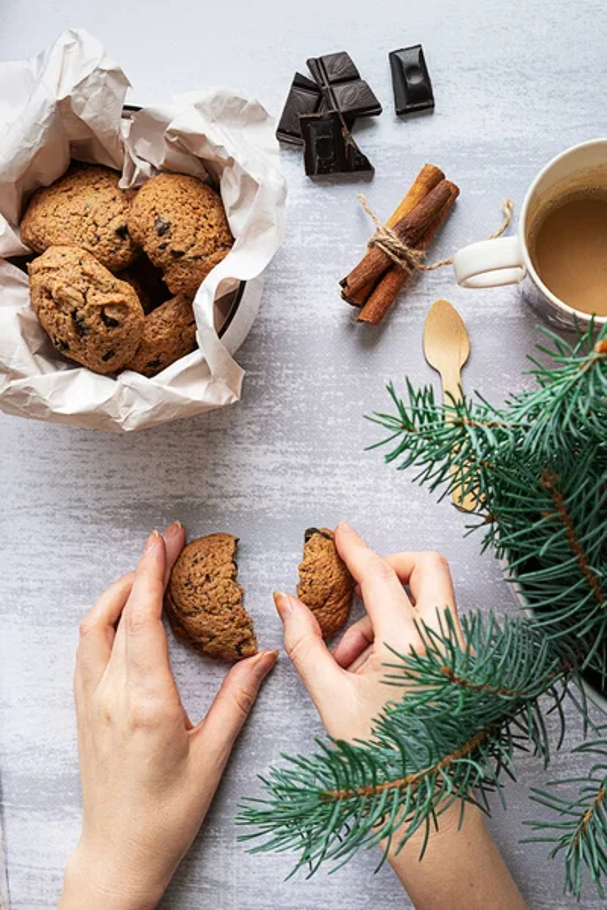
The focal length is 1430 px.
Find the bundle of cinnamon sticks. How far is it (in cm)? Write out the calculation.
Position in the image: (410, 234)
Edges: (358, 320), (443, 175)
Span in the image = √((443 - 358)² + (320 - 175)²) = 168 px
True span ≈ 8.5 cm
Depth = focal length × true span / span in the image = 1430 × 8.5 / 168 = 72.4 cm
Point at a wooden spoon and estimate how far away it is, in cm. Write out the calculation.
Position in the image: (448, 363)
Edges: (440, 301), (465, 510)
Span in the image = √((465 - 440)² + (510 - 301)²) = 210 px
True span ≈ 10.7 cm
Depth = focal length × true span / span in the image = 1430 × 10.7 / 210 = 72.9 cm
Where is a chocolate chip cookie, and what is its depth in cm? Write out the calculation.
Position in the image: (210, 599)
Edges: (198, 539), (223, 658)
Span in the image = √((223 - 198)² + (658 - 539)²) = 122 px
True span ≈ 6.2 cm
Depth = focal length × true span / span in the image = 1430 × 6.2 / 122 = 72.7 cm
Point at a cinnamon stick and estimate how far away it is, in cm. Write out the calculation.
Position in the image: (401, 275)
Edges: (364, 322), (457, 187)
Span in the image = √((457 - 364)² + (322 - 187)²) = 164 px
True span ≈ 8.3 cm
Depth = focal length × true span / span in the image = 1430 × 8.3 / 164 = 72.4 cm
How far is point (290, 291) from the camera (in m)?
0.735
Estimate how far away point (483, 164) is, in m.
0.728
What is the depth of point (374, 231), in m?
0.735
